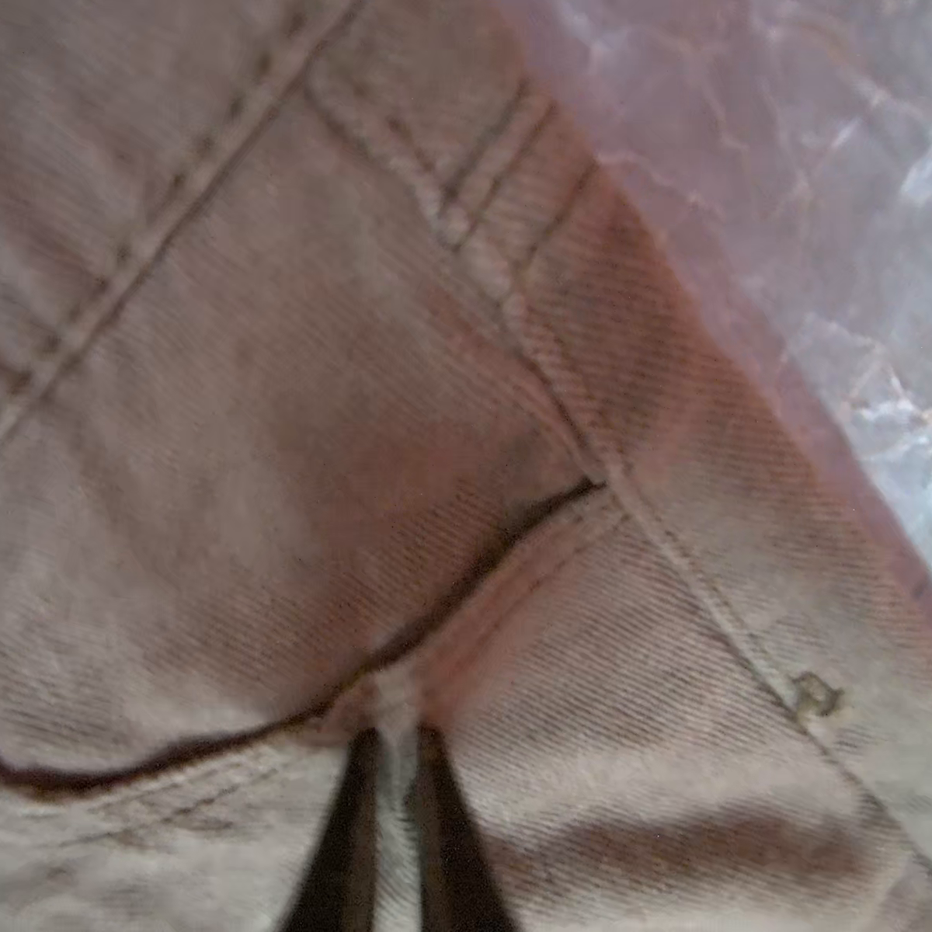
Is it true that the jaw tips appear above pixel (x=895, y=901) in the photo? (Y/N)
Y
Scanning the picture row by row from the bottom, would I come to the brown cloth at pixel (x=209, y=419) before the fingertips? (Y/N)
N
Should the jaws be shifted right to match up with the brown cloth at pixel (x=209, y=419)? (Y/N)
N
